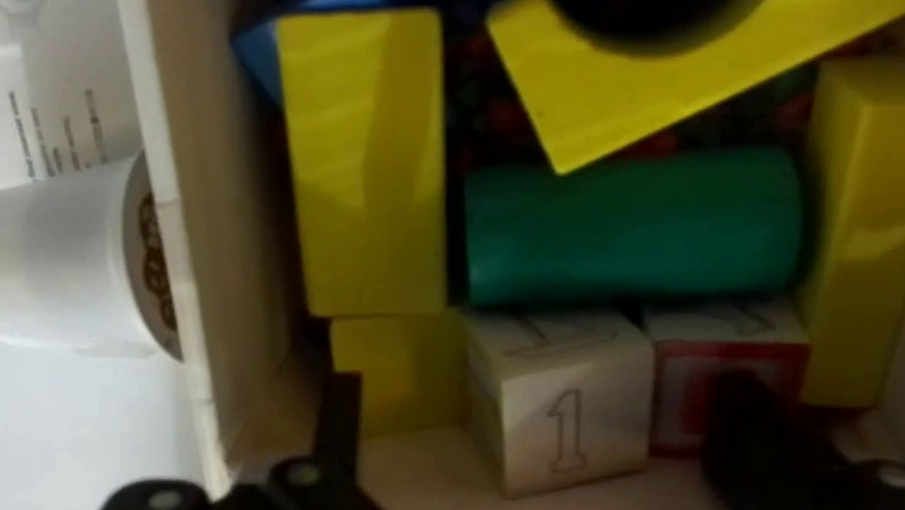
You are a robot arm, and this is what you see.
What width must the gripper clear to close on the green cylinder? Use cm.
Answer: Just about 2.6 cm.
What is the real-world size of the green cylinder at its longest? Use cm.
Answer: About 6.1 cm.
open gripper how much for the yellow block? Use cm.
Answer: 2.9 cm, roughly.
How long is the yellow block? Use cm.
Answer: Looks like 5.8 cm.
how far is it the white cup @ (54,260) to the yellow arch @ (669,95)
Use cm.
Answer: Roughly 12.3 cm.
